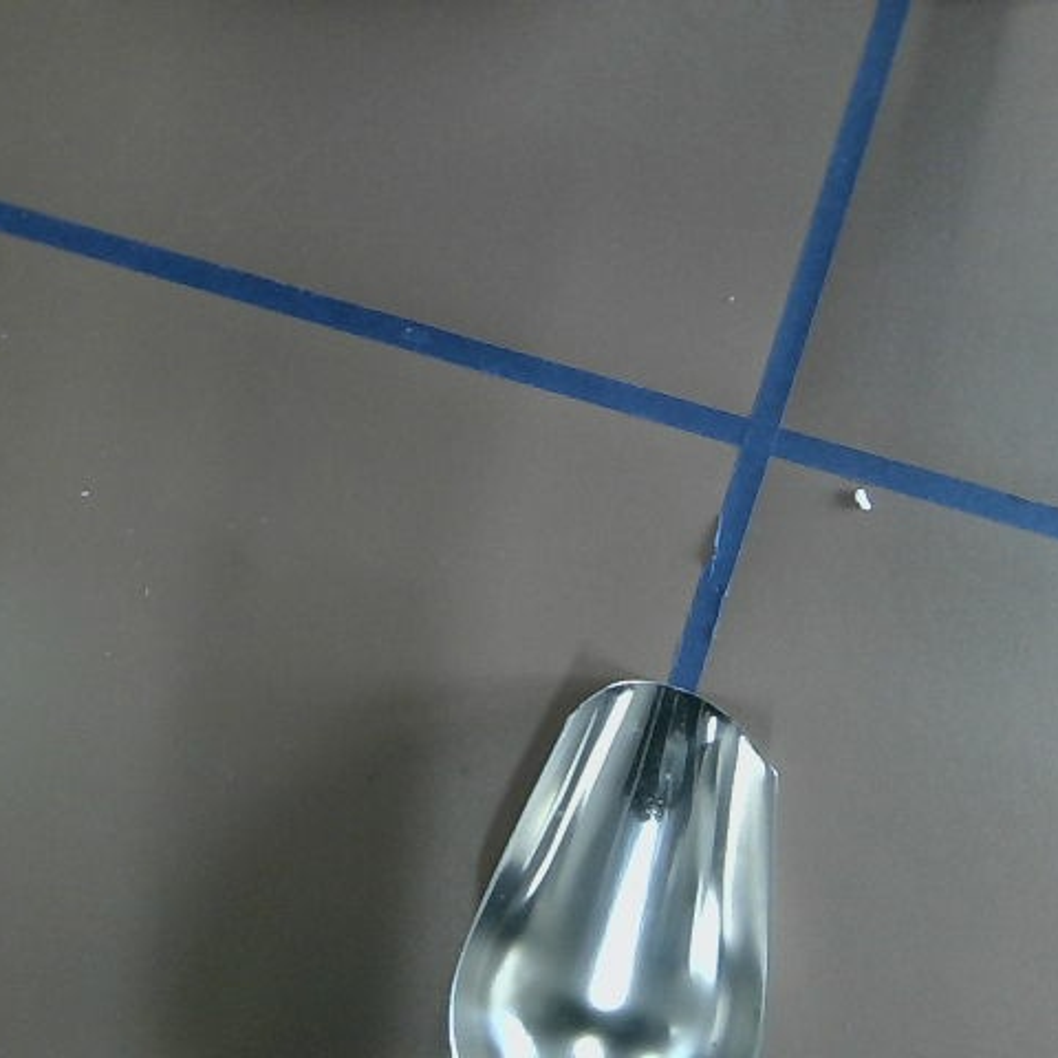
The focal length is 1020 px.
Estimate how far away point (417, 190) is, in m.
0.34
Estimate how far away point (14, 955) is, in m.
0.36
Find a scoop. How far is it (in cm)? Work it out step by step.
Location: (620, 935)
Edge pixels: (498, 867), (767, 879)
Size in the image = √((767 − 498)² + (879 − 867)²) = 269 px
Physical size ≈ 8.8 cm
Distance = focal length × physical size ÷ size in the image = 1020 × 8.8 ÷ 269 = 33.4 cm
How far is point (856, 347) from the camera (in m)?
0.34
